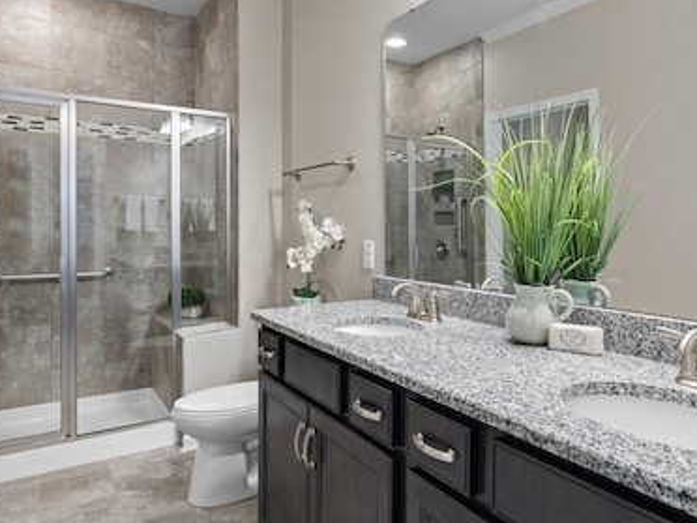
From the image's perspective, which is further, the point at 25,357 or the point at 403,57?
the point at 25,357

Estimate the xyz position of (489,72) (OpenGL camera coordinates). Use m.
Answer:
(0.46, 0.60, -1.64)

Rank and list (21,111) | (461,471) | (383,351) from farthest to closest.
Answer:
(21,111) → (383,351) → (461,471)

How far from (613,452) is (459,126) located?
1.31m

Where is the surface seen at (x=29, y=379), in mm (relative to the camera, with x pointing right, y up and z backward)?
(-1765, -655, -3138)

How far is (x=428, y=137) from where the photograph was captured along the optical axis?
196 cm

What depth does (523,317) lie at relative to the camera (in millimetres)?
1325

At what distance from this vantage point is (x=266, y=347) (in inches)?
71.5

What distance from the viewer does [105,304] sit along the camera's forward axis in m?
3.21

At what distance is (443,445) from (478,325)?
73 cm

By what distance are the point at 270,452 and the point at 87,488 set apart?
126cm

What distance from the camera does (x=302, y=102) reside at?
2.89m

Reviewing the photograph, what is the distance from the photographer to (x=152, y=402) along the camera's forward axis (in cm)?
329

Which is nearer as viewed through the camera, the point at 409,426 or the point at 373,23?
the point at 409,426

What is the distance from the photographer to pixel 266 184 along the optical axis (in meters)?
3.14

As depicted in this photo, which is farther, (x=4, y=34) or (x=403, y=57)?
(x=4, y=34)

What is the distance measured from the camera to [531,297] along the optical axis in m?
1.33

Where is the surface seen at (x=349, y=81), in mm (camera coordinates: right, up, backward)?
(15, 839, -2448)

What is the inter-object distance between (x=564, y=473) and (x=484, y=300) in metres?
0.97

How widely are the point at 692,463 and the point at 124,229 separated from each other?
310 cm

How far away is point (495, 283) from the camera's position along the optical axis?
1.65 m

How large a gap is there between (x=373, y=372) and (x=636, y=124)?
0.86 m

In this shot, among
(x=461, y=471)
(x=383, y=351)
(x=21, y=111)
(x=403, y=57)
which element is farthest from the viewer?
(x=21, y=111)
